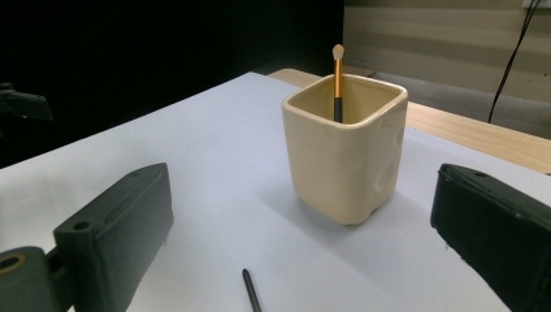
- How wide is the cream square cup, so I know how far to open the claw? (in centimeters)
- ~9.7 cm
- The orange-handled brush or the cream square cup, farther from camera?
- the orange-handled brush
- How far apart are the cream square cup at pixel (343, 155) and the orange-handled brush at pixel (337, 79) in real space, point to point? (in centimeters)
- ~9.0 cm
